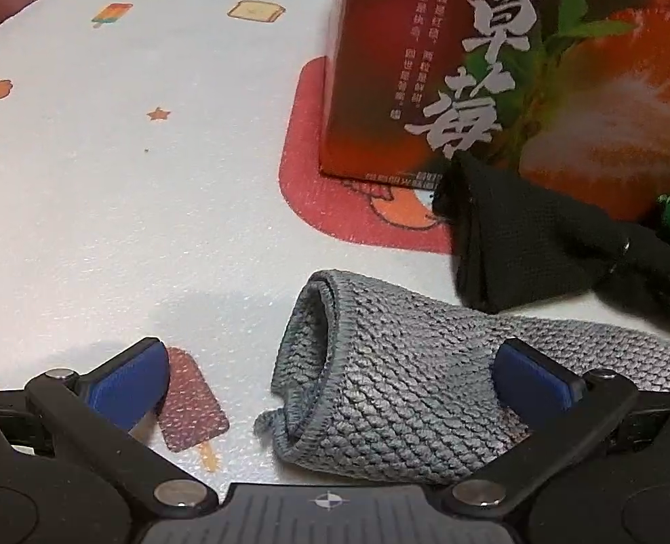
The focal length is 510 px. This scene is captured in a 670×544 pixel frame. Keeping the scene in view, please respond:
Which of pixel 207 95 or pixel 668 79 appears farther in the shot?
pixel 207 95

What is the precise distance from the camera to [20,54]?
0.900ft

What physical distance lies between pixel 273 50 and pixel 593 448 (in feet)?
1.01

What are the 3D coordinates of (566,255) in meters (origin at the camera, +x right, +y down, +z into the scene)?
(0.095, -0.006, 0.194)

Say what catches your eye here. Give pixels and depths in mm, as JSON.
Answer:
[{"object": "grey knitted sock", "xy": [407, 378], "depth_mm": 126}, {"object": "strawberry box", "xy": [577, 66], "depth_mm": 180}]

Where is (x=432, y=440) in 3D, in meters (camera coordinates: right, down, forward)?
(0.024, 0.042, 0.120)

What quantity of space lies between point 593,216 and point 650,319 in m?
0.06

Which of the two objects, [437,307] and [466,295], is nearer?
[437,307]

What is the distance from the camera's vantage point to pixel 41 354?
15.1 cm

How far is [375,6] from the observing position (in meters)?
0.17

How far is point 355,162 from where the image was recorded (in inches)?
8.92

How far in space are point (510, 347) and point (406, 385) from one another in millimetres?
30

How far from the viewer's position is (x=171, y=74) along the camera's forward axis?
0.28 meters

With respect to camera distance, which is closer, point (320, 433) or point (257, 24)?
point (320, 433)

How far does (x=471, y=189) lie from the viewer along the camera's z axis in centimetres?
19.7

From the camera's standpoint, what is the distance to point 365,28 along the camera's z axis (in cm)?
17.6

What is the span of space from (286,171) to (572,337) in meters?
0.15

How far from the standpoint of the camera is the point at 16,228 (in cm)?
18.3
